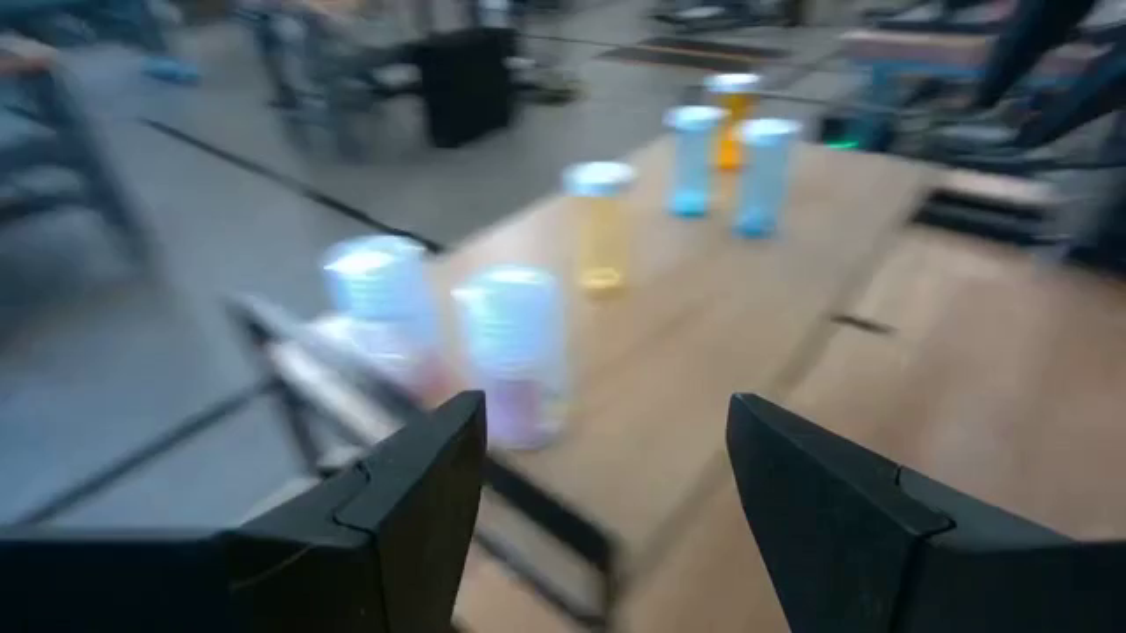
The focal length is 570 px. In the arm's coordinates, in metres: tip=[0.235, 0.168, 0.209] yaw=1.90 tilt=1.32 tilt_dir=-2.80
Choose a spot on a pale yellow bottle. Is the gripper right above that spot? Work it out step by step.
Pale yellow bottle: at (595, 181)
Where the gripper would land: (620, 578)
Gap right in the image ≈ 0.002 m
Gap up in the image ≈ 0.169 m
Image right, in the arm's axes = (cos(yaw), sin(yaw)) = (cos(1.90), sin(1.90)) = (-0.323, 0.946)
Image up, in the arm's axes = (-sin(yaw), cos(yaw)) = (-0.946, -0.323)
Move = gap right · image right + gap up · image up = 0.002 · (-0.323, 0.946) + 0.169 · (-0.946, -0.323) = (-0.161, -0.053) m
New position = tip + move = (0.235, 0.168) + (-0.161, -0.053) = (0.074, 0.115) m
Length of the move = √((-0.161)² + (-0.053)²) = 0.169 m
Lined up (within 0.02 m)? 0.169 ≥ 0.02, so no
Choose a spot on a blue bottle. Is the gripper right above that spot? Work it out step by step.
Blue bottle: at (694, 120)
Where the gripper would land: (620, 578)
Gap right in the image ≈ 0.061 m
Gap up in the image ≈ 0.254 m
Image right, in the arm's axes = (cos(yaw), sin(yaw)) = (cos(1.90), sin(1.90)) = (-0.323, 0.946)
Image up, in the arm's axes = (-sin(yaw), cos(yaw)) = (-0.946, -0.323)
Move = gap right · image right + gap up · image up = 0.061 · (-0.323, 0.946) + 0.254 · (-0.946, -0.323) = (-0.260, -0.024) m
New position = tip + move = (0.235, 0.168) + (-0.260, -0.024) = (-0.025, 0.144) m
Length of the move = √((-0.260)² + (-0.024)²) = 0.261 m
Lined up (within 0.02 m)? 0.261 ≥ 0.02, so no
